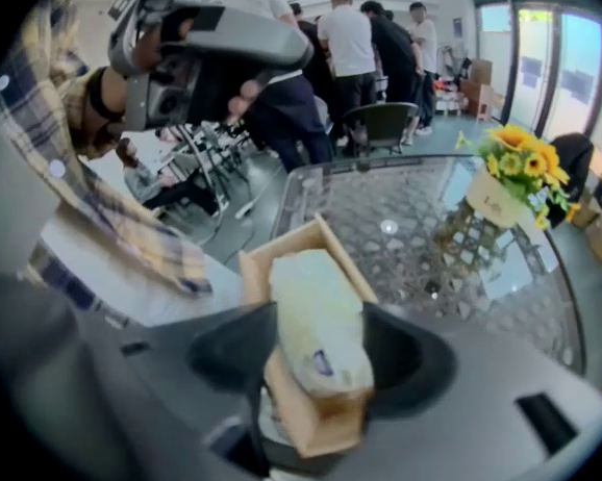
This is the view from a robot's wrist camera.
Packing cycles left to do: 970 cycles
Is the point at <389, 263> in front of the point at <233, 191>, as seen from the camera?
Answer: yes
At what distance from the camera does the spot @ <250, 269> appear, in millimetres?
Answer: approximately 196 mm
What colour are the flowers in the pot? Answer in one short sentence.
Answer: The flowers are yellow.
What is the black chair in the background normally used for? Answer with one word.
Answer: Sitting
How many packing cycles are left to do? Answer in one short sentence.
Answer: There are 970 packing cycles left to do.
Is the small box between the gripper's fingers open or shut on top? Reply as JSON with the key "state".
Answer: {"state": "open"}
